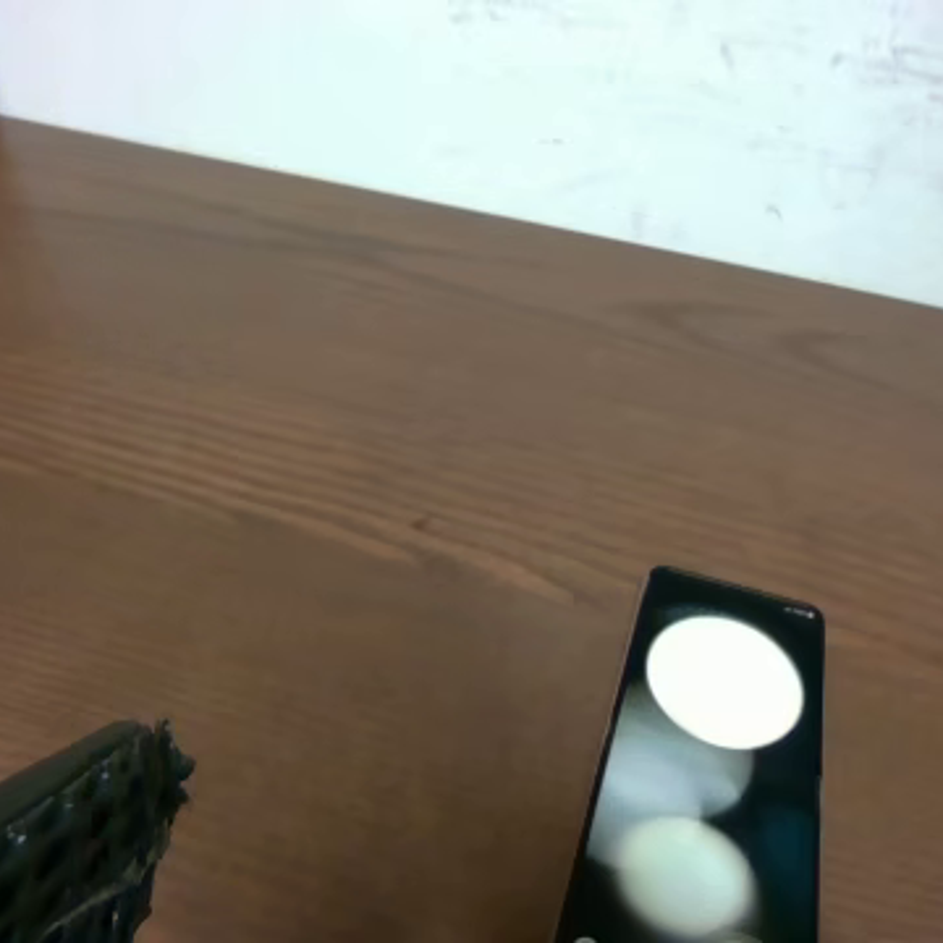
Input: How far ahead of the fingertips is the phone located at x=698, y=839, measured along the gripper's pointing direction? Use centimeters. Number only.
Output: 10.5
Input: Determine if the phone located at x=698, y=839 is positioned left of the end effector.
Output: nope
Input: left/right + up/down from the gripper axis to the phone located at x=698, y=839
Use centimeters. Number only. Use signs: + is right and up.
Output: [3.5, -13.4]
